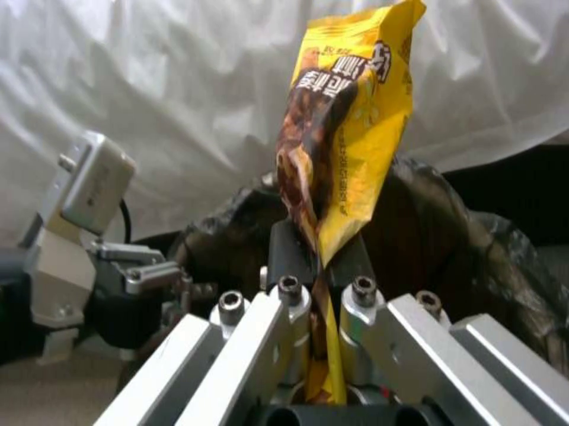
Find the real distance, not the image one, between pixel (110, 306) and pixel (518, 87). Answer in m. Answer in JSON.

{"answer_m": 0.444}

How far into the scene is pixel (79, 287), counting from the camera (m)? Answer in JSON.

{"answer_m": 0.209}

0.61 m: is pixel (518, 87) farther than that from the camera? Answer in JSON.

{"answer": false}

How much distance separates the camera from pixel (110, 306) (m)? Answer in JSON.

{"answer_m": 0.214}

Tell me the distance from the camera to pixel (17, 80). Answer in m. Answer in JSON.

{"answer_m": 0.327}

Can you tell how far pixel (523, 145) is from the camera (m)? Answer in JSON.

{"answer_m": 0.350}

Say how far pixel (523, 145) is from pixel (79, 287). Answer in m. Answer in JSON.

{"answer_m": 0.479}

